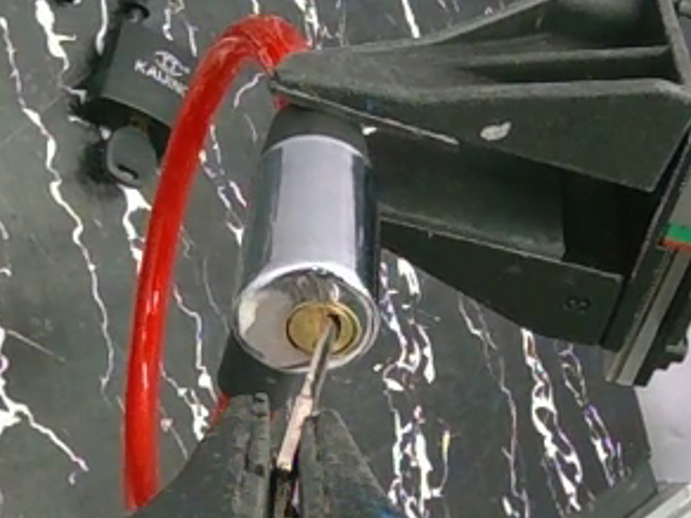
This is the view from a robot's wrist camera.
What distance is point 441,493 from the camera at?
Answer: 24.4 inches
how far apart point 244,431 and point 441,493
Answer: 20.2 inches
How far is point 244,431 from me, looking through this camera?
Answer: 5.0 inches
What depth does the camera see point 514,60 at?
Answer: 8.7 inches
